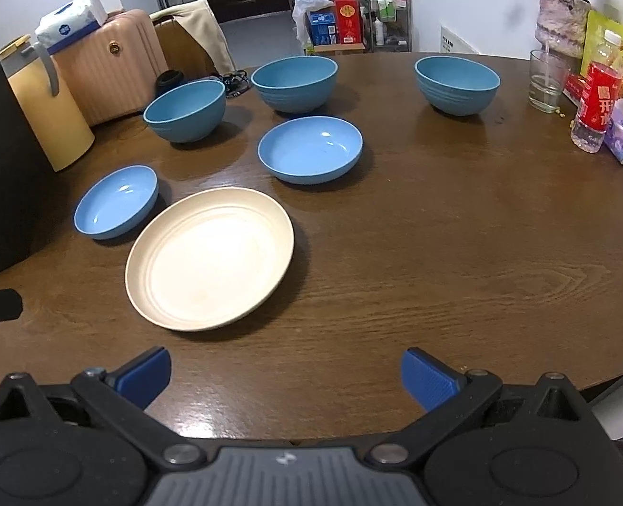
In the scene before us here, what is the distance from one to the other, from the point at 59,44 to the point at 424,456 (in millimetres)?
870

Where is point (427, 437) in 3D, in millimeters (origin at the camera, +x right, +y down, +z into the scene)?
(24, 36, 61)

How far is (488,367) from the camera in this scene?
0.290 meters

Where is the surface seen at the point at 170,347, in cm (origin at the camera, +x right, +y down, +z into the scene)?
(-14.6, 9.8, 34.0)

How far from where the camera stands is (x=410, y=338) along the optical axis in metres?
0.320

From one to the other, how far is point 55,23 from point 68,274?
550 millimetres

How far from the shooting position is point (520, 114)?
1.805 feet

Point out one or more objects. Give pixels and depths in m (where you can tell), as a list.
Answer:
- flower vase (560, 19)
- cream plate (211, 259): 0.397 m

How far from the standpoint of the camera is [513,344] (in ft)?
0.983

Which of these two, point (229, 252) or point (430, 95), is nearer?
point (229, 252)

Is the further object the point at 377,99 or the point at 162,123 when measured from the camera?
the point at 377,99

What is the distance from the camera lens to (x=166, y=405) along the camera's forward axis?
0.983 ft

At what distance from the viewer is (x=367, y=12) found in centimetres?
179.0

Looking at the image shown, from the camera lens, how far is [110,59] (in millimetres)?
592

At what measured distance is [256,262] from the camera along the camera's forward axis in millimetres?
385

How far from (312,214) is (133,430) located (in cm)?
38.7

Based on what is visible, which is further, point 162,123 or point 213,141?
point 213,141

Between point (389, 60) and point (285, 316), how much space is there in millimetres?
669
